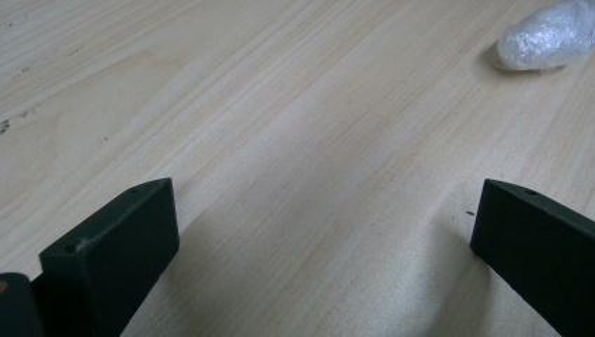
Of the surface at (411, 296) and the surface at (34, 320), the one nearer the lens is the surface at (34, 320).
Looking through the camera, the surface at (282, 166) is about 11.0 cm away.
For the surface at (25, 212) versus the surface at (258, 55), closer to the camera is the surface at (25, 212).
Taking depth into account, the surface at (282, 166) and the surface at (411, 296) are 5.9 cm apart.
The z-distance from the camera to the surface at (581, 160) is 11.1 cm.
The vector from the surface at (581, 160) to the surface at (258, 55) has a length of 13.2 cm.
